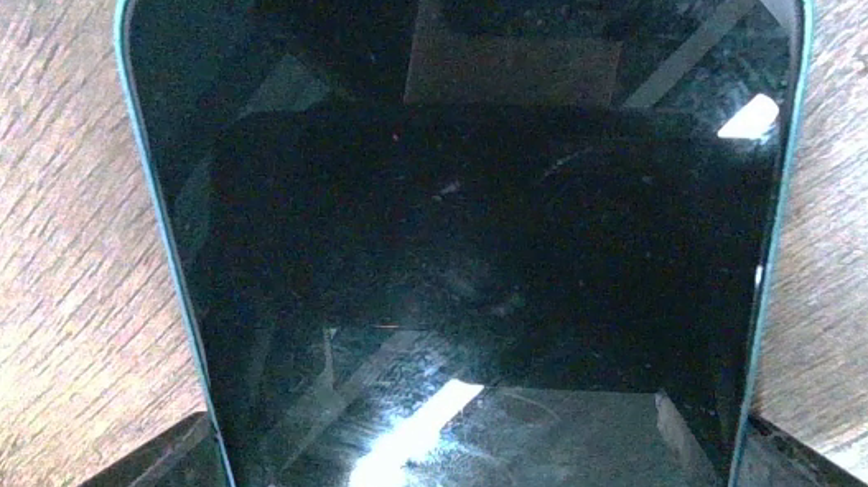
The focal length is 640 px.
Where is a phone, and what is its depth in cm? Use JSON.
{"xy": [465, 158], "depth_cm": 7.6}
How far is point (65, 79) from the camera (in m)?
0.087
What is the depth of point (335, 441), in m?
0.095
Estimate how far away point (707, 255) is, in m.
0.078
